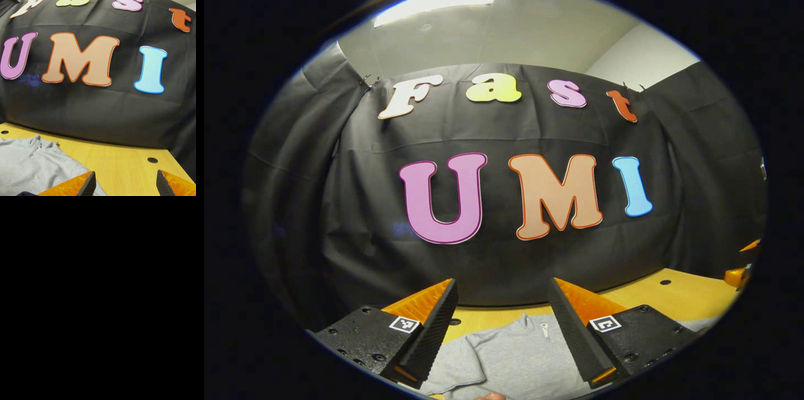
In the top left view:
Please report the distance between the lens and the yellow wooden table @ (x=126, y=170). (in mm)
421 mm from the camera.
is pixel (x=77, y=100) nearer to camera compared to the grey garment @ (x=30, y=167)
no
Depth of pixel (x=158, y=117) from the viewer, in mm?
That's 628 mm.
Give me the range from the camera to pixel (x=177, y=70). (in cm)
That's 62.0 cm.
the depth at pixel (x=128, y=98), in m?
Roughly 0.651 m.
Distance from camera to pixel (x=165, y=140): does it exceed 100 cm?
no
